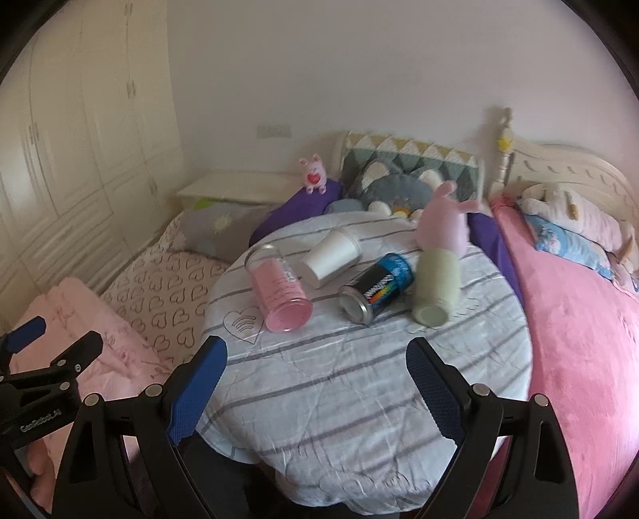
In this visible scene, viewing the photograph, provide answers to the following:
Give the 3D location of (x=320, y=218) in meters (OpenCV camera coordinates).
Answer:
(0.012, -0.130, 0.566)

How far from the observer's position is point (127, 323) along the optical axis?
0.659m

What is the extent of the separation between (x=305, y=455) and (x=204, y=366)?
20.5cm

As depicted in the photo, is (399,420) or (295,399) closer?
(399,420)

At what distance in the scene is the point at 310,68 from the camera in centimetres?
98.0

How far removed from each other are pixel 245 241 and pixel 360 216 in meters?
0.653

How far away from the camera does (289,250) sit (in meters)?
0.476

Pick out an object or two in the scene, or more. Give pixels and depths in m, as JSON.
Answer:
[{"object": "dark can", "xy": [378, 290], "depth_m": 0.318}, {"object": "pale green cup", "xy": [435, 290], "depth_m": 0.305}, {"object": "white paper cup", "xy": [334, 258], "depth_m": 0.381}, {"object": "round counter", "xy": [360, 383], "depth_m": 0.273}, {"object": "pink cup", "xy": [282, 292], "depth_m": 0.310}]

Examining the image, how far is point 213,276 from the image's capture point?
1.057 metres

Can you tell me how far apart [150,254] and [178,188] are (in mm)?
831

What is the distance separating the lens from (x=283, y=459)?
212 mm

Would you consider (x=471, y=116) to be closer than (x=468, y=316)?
No

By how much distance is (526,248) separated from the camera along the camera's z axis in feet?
2.285

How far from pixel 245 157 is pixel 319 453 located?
1720 mm

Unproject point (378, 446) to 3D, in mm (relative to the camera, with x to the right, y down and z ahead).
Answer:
(68, 185, 212)

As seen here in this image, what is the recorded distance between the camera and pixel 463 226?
0.397 metres

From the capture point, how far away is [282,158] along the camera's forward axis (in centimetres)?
143.7

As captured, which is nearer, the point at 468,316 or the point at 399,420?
the point at 399,420
